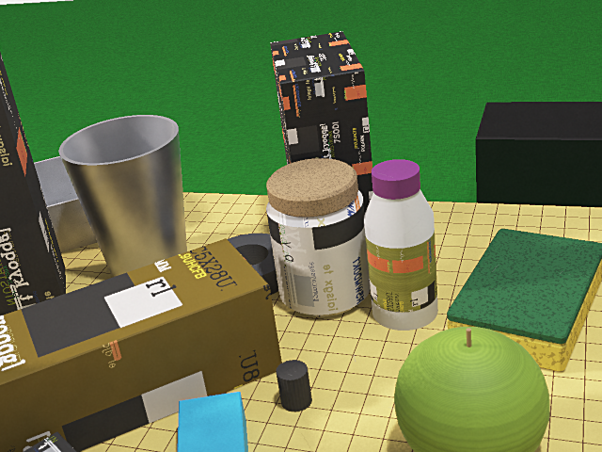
**Question:** the depth at the cup at x=130, y=188 (inches)? Roughly is fine. Leave out the unit.
**Answer:** 23

**Question:** How much distance separates the camera from point x=15, y=287 (inches)? Roughly is fine. Leave out the unit.
**Answer:** 24

**Question:** For this image, determine the depth of the jar at x=318, y=236. Give it in inches. Roughly is fine. Leave out the unit.
**Answer:** 21

**Question:** What's the camera depth reading for the bottle at x=401, y=248 (inches)? Roughly is fine. Leave out the unit.
**Answer:** 21

**Question:** Depth estimate for the cap at x=293, y=385, please. Give it in inches. Roughly is fine. Leave out the unit.
**Answer:** 19

